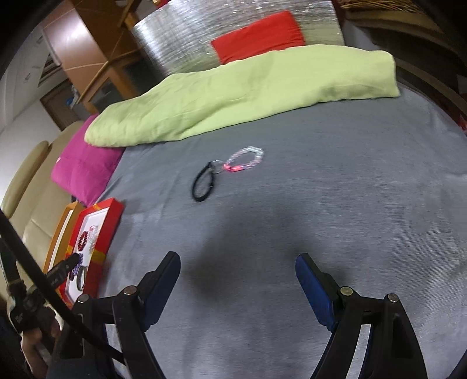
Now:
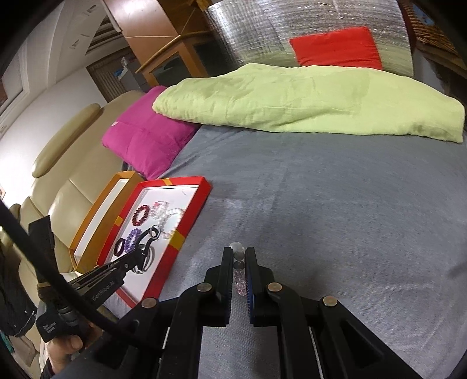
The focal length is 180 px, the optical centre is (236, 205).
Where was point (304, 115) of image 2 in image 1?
[202, 116]
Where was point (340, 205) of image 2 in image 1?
[216, 201]
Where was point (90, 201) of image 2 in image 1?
[50, 235]
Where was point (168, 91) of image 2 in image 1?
[95, 121]
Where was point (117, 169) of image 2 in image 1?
[68, 202]
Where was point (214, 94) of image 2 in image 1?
[126, 117]
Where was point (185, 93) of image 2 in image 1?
[105, 121]
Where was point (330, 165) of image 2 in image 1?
[218, 159]
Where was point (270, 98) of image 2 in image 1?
[168, 108]
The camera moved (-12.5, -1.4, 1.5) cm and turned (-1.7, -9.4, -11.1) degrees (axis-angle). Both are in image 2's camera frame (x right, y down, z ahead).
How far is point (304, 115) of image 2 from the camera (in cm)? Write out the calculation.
Same point in image 1: (202, 116)
Lens distortion: too large to triangulate
Depth ~ 33.2 cm
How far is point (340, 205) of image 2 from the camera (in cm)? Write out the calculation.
Same point in image 1: (216, 201)
Lens distortion: too large to triangulate
Depth ~ 21.3 cm
